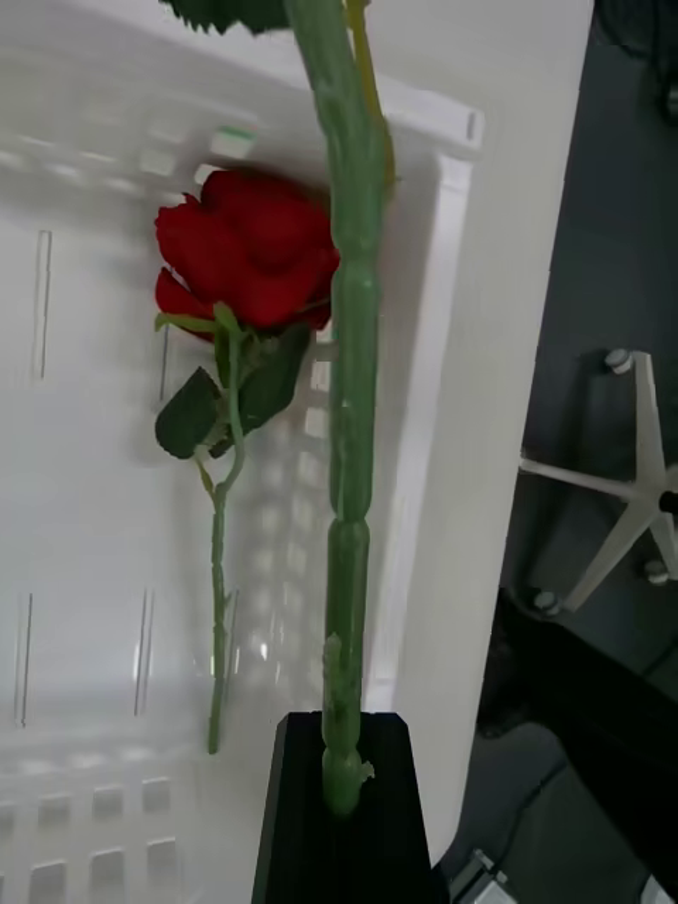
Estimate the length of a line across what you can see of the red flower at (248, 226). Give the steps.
True span ≈ 6.2 cm
Edge pixels: (234, 315), (258, 171)
Span in pixels = √((258 − 234)² + (315 − 171)²) = 146 px
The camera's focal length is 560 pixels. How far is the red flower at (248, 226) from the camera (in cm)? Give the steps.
Distance = focal length × true span / span in pixels = 560 × 6.2 / 146 = 23.8 cm
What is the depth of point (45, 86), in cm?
18.5
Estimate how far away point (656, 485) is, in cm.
140.3
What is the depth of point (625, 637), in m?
1.679
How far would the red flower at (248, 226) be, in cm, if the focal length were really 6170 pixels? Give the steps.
Distance = focal length × true span / span in pixels = 6170 × 6.2 / 146 = 262.0 cm
